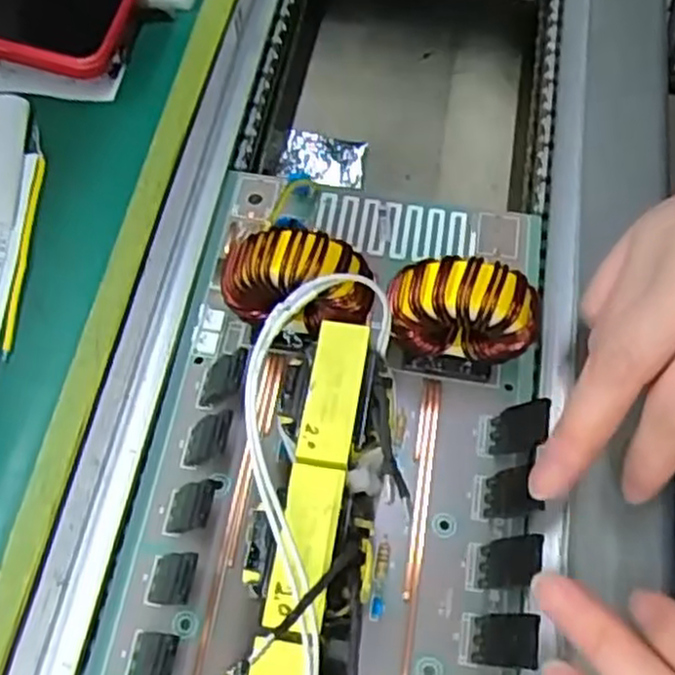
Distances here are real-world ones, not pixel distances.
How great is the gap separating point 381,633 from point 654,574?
8.8 centimetres

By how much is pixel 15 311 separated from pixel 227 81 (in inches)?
5.42

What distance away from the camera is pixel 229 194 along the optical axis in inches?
12.43

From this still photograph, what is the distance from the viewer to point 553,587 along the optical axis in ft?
0.674

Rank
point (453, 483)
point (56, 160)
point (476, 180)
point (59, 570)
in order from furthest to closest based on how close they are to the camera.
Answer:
point (476, 180) → point (56, 160) → point (453, 483) → point (59, 570)

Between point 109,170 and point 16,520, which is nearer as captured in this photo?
point 16,520

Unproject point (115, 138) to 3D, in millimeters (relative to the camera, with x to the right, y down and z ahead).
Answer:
(-95, -85, 317)

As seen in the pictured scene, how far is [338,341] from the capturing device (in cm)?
23.1

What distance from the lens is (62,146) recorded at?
1.026 feet

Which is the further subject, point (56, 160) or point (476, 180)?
point (476, 180)

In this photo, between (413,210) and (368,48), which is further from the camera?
(368,48)

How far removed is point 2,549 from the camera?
0.238 m

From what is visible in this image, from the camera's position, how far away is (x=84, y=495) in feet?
0.814

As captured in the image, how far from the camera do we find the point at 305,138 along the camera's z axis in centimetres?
43.5

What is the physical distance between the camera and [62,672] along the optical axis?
0.755 feet

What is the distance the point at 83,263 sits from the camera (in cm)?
29.4

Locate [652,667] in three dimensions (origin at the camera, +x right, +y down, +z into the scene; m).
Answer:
(0.077, 0.081, 0.186)

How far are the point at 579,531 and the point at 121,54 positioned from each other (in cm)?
26.8

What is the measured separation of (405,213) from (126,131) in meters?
0.125

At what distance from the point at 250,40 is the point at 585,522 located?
0.822 feet

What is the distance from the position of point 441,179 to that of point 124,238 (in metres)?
0.225

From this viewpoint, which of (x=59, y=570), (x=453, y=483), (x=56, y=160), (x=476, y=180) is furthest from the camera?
(x=476, y=180)

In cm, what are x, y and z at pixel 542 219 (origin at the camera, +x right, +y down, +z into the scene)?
(8.7, -5.0, 31.7)
